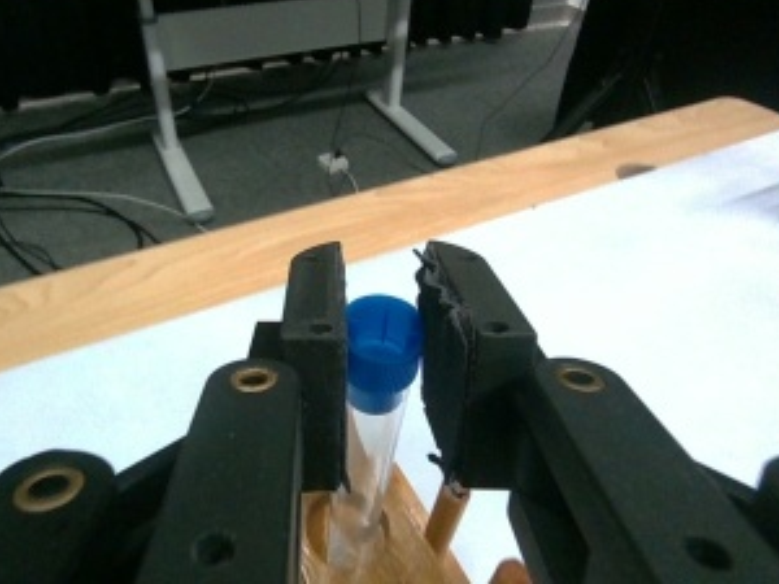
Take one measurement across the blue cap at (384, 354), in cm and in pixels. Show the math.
True size ≈ 2.0 cm
Opposite edges: (383, 296), (386, 410)
Size in pixels = √((386 - 383)² + (410 - 296)²) = 114 px
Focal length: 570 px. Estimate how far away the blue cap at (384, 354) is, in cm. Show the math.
Depth = focal length · true size / size in pixels = 570 · 2.0 / 114 = 10.0 cm
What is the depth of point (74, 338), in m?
0.34
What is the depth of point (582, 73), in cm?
145.0
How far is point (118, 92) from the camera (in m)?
1.96
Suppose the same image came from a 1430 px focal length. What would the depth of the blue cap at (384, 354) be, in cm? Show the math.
Depth = focal length · true size / size in pixels = 1430 · 2.0 / 114 = 25.1 cm
